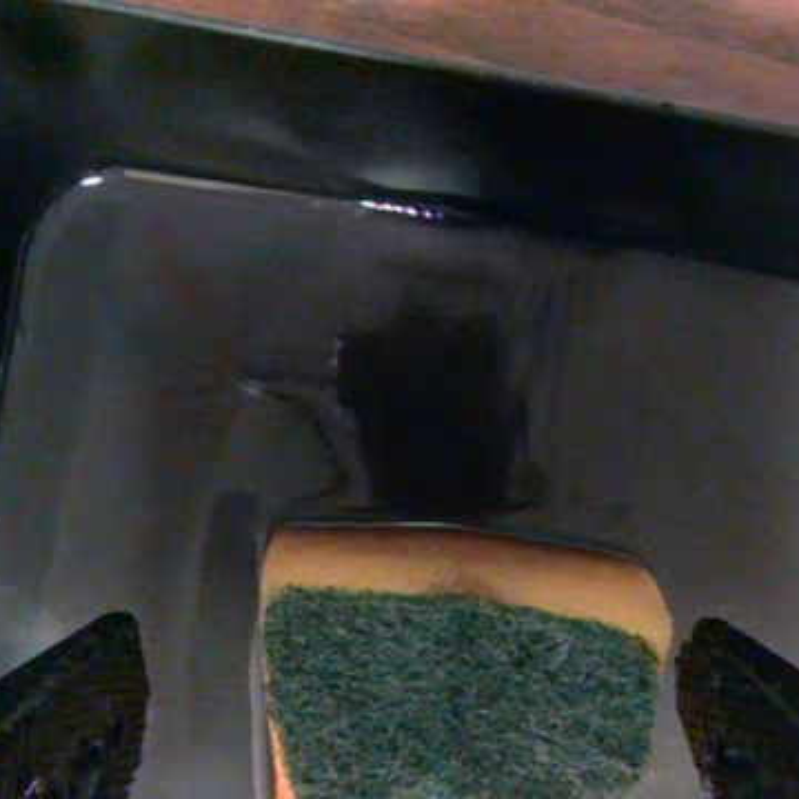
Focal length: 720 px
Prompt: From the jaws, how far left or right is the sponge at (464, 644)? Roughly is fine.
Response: I need to move sideways to line up with the sponge at (464, 644), and the move is 7 millimeters to the right.

